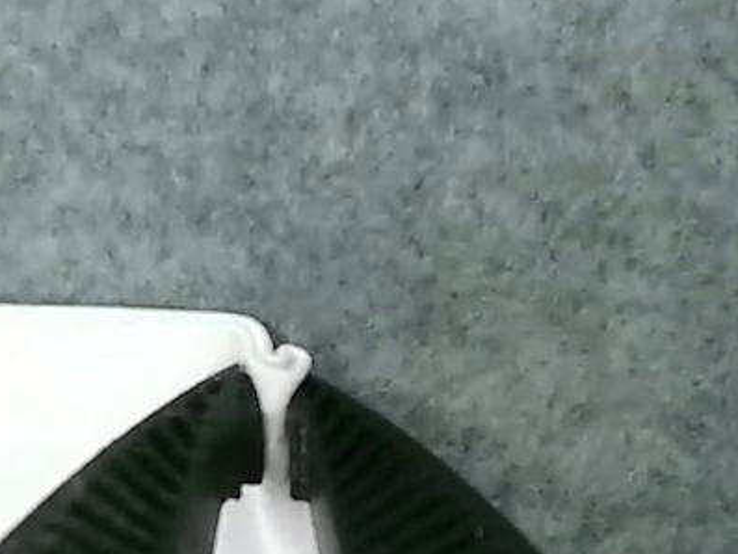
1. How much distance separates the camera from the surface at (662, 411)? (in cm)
13.6
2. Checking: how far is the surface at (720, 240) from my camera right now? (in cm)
13.0
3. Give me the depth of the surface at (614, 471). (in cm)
13.7
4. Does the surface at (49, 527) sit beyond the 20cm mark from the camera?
No.
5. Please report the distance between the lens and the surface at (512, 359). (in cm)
12.9
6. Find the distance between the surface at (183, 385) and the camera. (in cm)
11.9
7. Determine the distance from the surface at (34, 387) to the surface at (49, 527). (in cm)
2.8
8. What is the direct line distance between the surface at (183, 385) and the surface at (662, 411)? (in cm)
7.5
